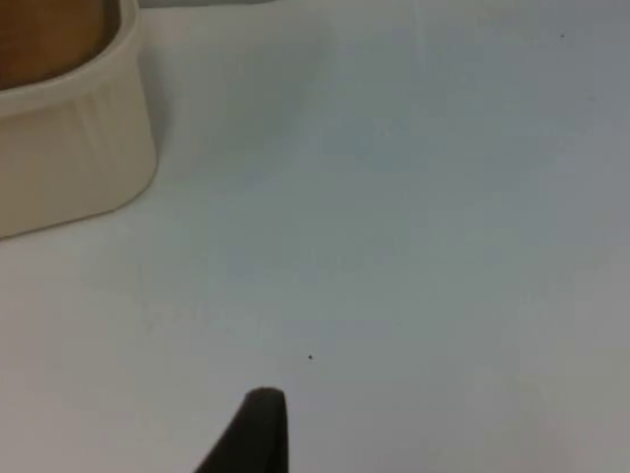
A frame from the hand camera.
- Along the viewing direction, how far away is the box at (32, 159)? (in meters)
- 0.467 m
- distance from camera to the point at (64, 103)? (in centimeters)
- 44.4 cm
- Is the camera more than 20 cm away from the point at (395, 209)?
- yes
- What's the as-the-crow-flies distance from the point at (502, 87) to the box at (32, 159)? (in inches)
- 15.3 in
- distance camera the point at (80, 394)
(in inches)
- 16.9 in
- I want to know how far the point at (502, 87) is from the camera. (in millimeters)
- 615 mm
